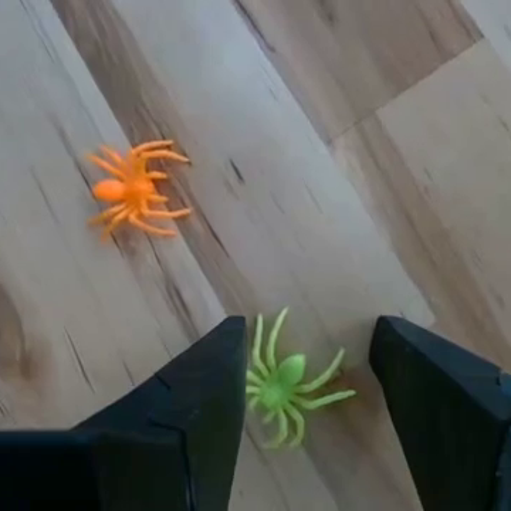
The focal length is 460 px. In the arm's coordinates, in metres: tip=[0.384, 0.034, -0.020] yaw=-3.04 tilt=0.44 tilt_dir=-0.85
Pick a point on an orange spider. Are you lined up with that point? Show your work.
Orange spider: pixel (134, 188)
Where the gripper would land: (322, 334)
Error right in the image ~ -0.039 m
Error up in the image ~ 0.033 m
Image right, in the arm's axes = (cos(yaw), sin(yaw)) = (cos(-3.04), sin(-3.04)) = (-0.995, -0.101)
Image up, in the arm's axes = (-sin(yaw), cos(yaw)) = (0.101, -0.995)
Move = error right * image right + error up * image up = -0.039 * (-0.995, -0.101) + 0.033 * (0.101, -0.995) = (0.042, -0.029) m
New position = tip + move = (0.384, 0.034) + (0.042, -0.029) = (0.426, 0.005) m
Length of the move = sqrt(0.042**2 + (-0.029)**2) = 0.051 m
Lined up (within 0.02 m)? 0.051 >= 0.02, so no
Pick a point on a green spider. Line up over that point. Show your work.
Green spider: pixel (290, 383)
Where the gripper would land: (322, 334)
Error right in the image ~ -0.005 m
Error up in the image ~ -0.009 m
Image right, in the arm's axes = (cos(yaw), sin(yaw)) = (cos(-3.04), sin(-3.04)) = (-0.995, -0.101)
Image up, in the arm's axes = (-sin(yaw), cos(yaw)) = (0.101, -0.995)
Move = error right * image right + error up * image up = -0.005 * (-0.995, -0.101) + (-0.009) * (0.101, -0.995) = (0.004, 0.009) m
New position = tip + move = (0.384, 0.034) + (0.004, 0.009) = (0.388, 0.043) m
Length of the move = sqrt(0.004**2 + 0.009**2) = 0.010 m
Lined up already (within 0.02 m)? 0.010 < 0.02, so yes
